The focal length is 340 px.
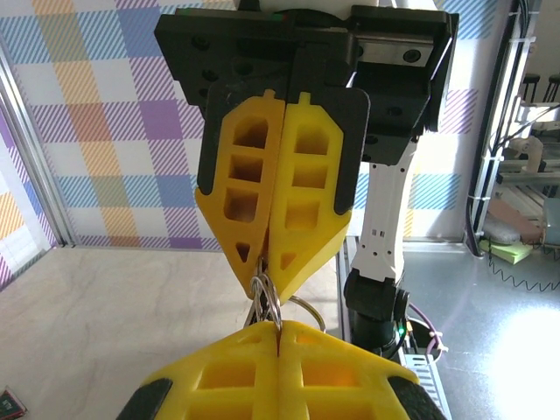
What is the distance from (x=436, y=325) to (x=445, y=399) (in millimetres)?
138

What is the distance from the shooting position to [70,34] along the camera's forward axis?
0.70 m

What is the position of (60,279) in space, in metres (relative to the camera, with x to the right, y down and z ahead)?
(-0.473, 0.151, 0.752)

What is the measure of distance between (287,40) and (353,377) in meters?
0.10

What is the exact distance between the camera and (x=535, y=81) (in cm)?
340.5

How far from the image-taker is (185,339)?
23.07 inches

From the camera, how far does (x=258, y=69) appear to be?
4.75 inches

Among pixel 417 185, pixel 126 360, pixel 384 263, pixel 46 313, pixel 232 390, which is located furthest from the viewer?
pixel 417 185

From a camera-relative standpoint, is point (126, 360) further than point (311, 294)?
No

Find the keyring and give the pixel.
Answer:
[269,293]

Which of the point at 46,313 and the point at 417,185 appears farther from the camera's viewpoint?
the point at 417,185

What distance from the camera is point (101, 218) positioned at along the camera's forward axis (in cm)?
91.5

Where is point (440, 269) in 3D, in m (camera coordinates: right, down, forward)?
(0.345, 0.121, 0.713)

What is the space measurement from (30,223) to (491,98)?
3.481ft

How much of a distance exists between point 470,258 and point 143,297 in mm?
691

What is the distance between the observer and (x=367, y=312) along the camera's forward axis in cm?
48.2

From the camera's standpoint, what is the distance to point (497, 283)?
0.66 meters

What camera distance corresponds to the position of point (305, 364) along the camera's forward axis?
0.231 ft
